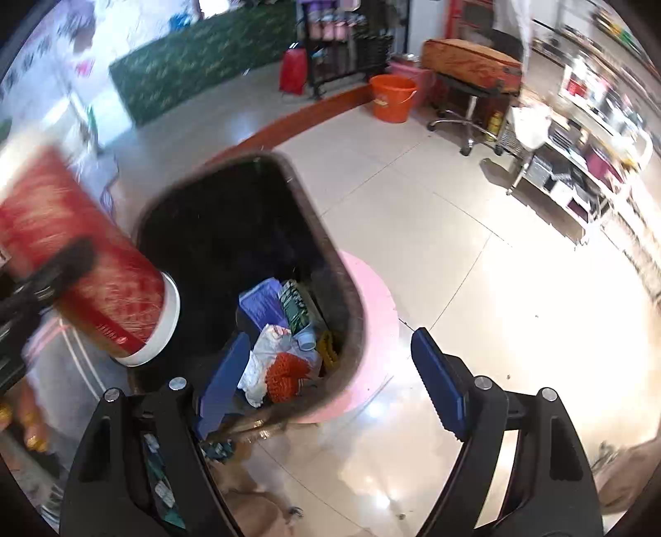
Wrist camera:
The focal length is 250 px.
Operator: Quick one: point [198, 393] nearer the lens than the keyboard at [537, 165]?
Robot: not found
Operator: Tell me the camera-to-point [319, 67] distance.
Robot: around 118.0 cm
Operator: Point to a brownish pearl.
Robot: not visible
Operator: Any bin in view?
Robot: yep
